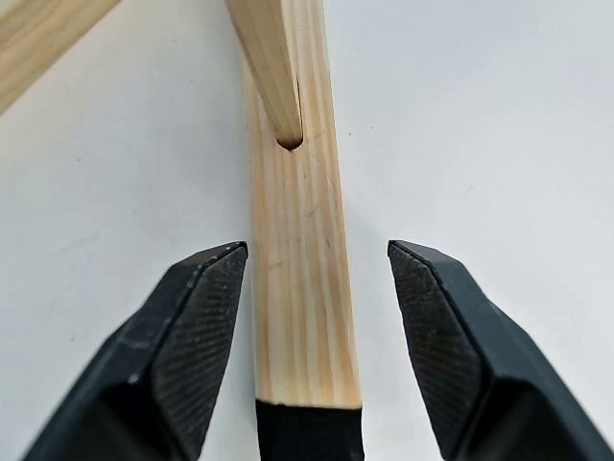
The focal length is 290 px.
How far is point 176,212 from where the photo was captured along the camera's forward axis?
0.410ft

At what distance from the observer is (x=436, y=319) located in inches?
2.58

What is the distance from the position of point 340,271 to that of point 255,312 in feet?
0.106

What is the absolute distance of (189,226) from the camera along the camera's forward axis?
12.4 cm

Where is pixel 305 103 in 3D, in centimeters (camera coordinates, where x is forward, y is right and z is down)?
(11.0, -0.4, -5.1)

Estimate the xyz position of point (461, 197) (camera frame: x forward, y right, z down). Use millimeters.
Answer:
(134, 67, -18)

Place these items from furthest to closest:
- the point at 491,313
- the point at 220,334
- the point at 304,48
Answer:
the point at 304,48 > the point at 220,334 > the point at 491,313

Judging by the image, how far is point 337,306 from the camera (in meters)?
0.093

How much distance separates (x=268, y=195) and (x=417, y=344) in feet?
0.223

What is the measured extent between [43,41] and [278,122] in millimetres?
130

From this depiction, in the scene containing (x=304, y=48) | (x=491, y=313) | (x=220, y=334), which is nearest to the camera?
(x=491, y=313)

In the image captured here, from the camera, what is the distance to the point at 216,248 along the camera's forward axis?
9.7cm

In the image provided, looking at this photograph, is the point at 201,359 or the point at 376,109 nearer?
the point at 201,359

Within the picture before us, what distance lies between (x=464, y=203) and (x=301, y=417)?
0.111m

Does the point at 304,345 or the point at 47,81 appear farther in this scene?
the point at 47,81

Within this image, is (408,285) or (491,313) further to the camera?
(408,285)

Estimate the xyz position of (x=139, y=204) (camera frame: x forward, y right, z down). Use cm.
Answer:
(12.5, -7.5, -1.4)

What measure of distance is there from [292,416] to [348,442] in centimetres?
2.0

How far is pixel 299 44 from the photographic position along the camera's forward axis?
0.115 metres

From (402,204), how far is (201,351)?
0.099 metres

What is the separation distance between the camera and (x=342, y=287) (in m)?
0.095

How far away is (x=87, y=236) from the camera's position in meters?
0.122

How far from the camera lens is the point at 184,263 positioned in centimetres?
7.6
